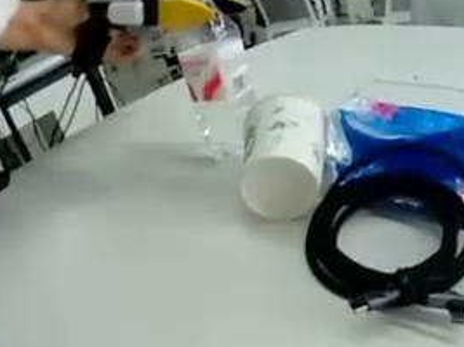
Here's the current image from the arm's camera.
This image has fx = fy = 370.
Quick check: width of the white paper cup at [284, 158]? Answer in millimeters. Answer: 55
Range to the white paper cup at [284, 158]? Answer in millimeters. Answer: 219
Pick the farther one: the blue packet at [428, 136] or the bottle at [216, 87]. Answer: bottle
